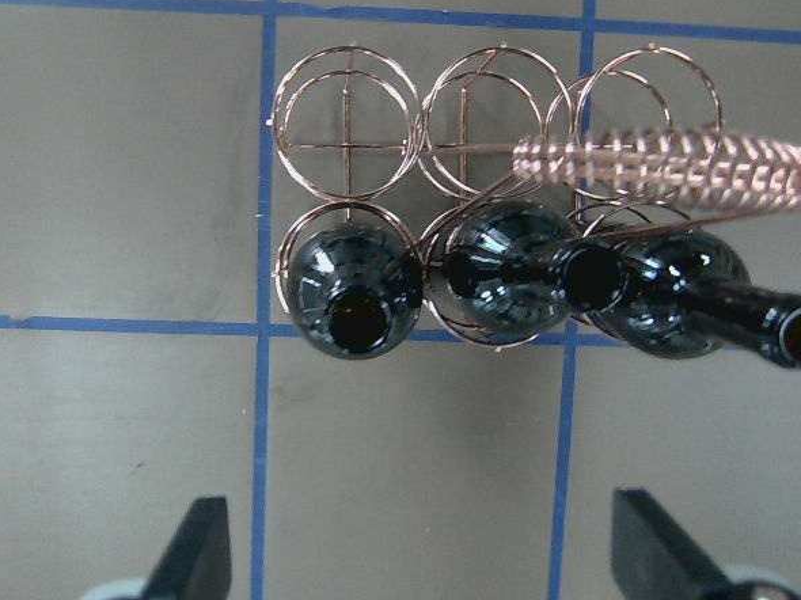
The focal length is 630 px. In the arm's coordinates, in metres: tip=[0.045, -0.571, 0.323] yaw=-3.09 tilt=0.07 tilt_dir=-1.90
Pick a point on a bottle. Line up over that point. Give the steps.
Bottle: pixel (356, 288)
Where the gripper would land: (376, 338)
Error right in the image ≈ -0.015 m
Error up in the image ≈ 0.053 m
Image right, in the arm's axes = (cos(yaw), sin(yaw)) = (cos(-3.09), sin(-3.09)) = (-0.999, -0.052)
Image up, in the arm's axes = (-sin(yaw), cos(yaw)) = (0.052, -0.999)
Move = error right · image right + error up · image up = -0.015 · (-0.999, -0.052) + 0.053 · (0.052, -0.999) = (0.018, -0.052) m
Goal = tip + move = (0.045, -0.571) + (0.018, -0.052) = (0.063, -0.623) m
Length of the move = √(0.018² + (-0.052)²) = 0.055 m
Already lined up (within 0.02 m)? 0.055 ≥ 0.02, so no
